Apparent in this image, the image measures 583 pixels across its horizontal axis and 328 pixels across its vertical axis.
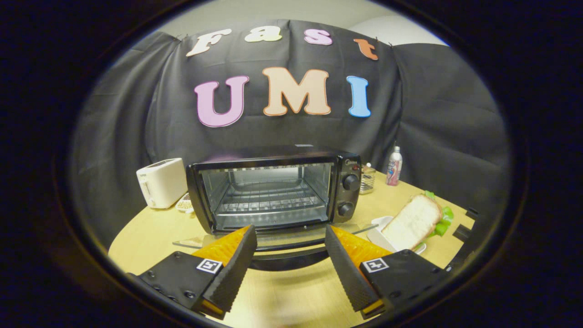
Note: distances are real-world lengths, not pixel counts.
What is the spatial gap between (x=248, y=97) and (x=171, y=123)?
0.468 meters

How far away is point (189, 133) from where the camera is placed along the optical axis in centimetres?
61.3

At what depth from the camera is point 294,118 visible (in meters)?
0.692

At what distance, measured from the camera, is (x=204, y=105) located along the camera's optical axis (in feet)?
1.930

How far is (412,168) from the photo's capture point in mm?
809

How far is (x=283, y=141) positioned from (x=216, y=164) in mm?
524

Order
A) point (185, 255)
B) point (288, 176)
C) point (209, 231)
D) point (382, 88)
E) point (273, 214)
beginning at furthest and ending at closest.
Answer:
point (382, 88)
point (288, 176)
point (273, 214)
point (209, 231)
point (185, 255)

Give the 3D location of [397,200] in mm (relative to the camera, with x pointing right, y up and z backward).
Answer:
(372, -125, -438)

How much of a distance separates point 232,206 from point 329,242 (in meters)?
0.288

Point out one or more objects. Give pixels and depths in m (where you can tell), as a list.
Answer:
- black toaster oven (273, 191): 0.428 m
- small dish (184, 204): 0.372 m
- wooden table (282, 295)
- glass jar (366, 178)
- dark handle (291, 262)
- sandwich (416, 221)

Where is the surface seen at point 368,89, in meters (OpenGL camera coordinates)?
(0.460, 0.572, -0.714)

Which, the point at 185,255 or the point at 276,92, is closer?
the point at 185,255

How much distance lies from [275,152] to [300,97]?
516mm

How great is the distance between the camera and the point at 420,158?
2.435ft

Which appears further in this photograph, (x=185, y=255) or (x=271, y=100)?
(x=271, y=100)

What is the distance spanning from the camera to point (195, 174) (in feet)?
0.701

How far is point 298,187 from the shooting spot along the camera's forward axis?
1.499 ft

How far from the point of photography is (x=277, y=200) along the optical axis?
0.385 meters
